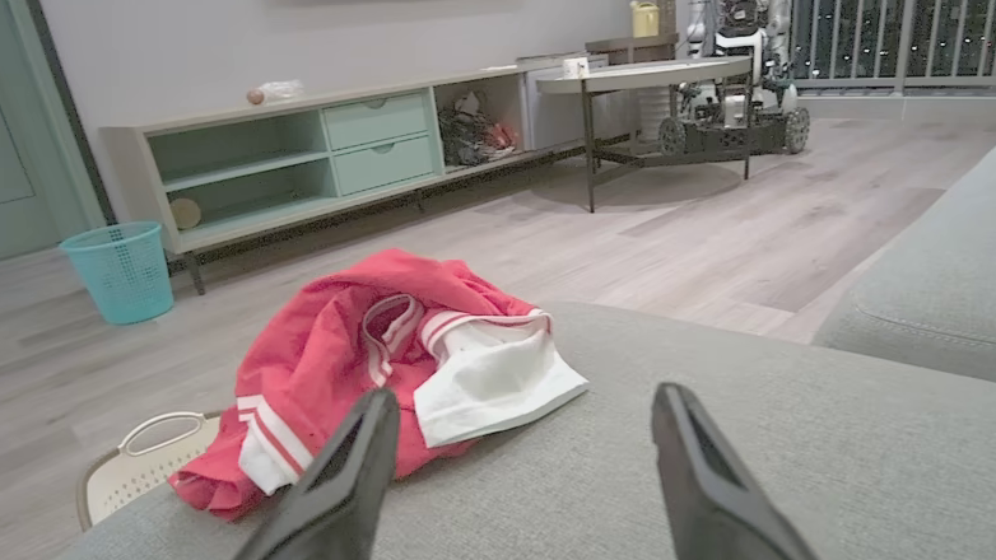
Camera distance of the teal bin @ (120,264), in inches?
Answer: 68.2 inches.
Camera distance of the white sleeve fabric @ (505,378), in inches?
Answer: 15.3 inches.
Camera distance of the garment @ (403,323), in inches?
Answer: 16.2 inches.
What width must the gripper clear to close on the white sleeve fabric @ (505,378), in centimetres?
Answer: 7.2 centimetres.
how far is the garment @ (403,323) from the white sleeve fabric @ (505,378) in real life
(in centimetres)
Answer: 7.9 centimetres.
